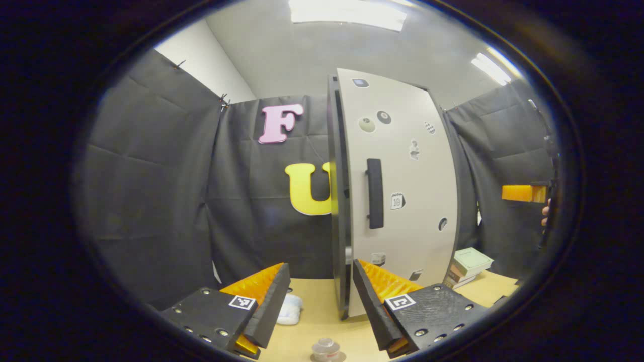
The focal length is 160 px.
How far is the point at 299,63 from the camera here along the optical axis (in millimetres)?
1859

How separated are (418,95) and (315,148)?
716mm

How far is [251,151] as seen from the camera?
0.988m

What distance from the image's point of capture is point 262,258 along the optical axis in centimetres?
81.8

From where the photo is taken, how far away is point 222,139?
0.995 m

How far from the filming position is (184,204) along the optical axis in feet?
2.144

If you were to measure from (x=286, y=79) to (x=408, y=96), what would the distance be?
8.912 feet

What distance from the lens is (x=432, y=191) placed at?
366mm

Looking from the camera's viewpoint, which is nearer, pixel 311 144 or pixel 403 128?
pixel 403 128

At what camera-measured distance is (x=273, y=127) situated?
3.487 feet

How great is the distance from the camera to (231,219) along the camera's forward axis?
2.772 feet

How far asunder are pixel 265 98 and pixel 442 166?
139.4cm

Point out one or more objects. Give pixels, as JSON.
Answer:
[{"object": "small clear bottle", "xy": [326, 347]}, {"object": "cabinet", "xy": [340, 210]}, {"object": "table", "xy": [322, 321]}, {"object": "white soft toy", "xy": [292, 309]}]

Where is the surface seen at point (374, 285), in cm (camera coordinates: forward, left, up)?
(9.3, -4.0, -8.8)

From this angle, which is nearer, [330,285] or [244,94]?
[330,285]

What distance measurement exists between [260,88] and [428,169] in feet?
10.879

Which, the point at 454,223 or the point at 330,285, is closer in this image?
the point at 454,223

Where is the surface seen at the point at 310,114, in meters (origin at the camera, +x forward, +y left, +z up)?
(1.106, 0.077, 0.580)
